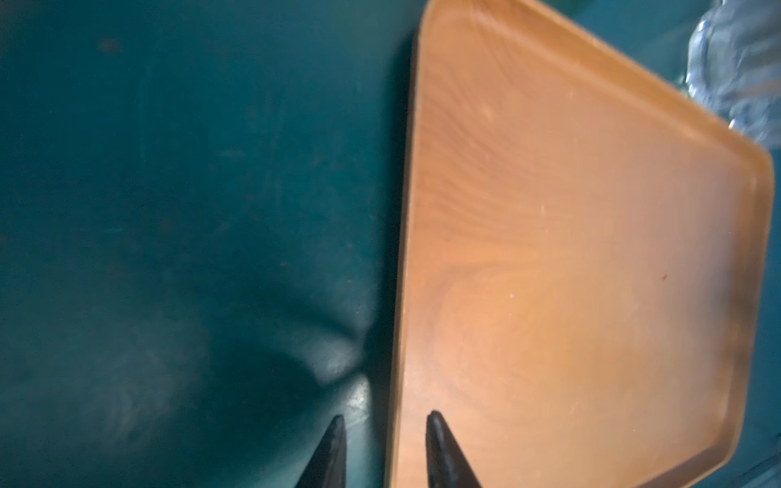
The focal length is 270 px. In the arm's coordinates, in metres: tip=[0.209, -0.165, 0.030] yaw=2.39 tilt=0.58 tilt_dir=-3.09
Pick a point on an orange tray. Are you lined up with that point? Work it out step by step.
Orange tray: pixel (590, 199)
Where the gripper would land: (362, 399)
Error right in the image: about 0.132 m
Error up in the image: about 0.084 m
Image right, in the arm's axes = (cos(yaw), sin(yaw)) = (cos(2.39), sin(2.39)) = (-0.731, 0.683)
Image up, in the arm's axes = (-sin(yaw), cos(yaw)) = (-0.683, -0.731)
Move = error right * image right + error up * image up = 0.132 * (-0.731, 0.683) + 0.084 * (-0.683, -0.731) = (-0.154, 0.029) m
New position = tip + move = (0.209, -0.165) + (-0.154, 0.029) = (0.055, -0.136) m
Length of the move = sqrt((-0.154)^2 + 0.029^2) = 0.157 m
Lined up (within 0.02 m)? 0.157 >= 0.02, so no
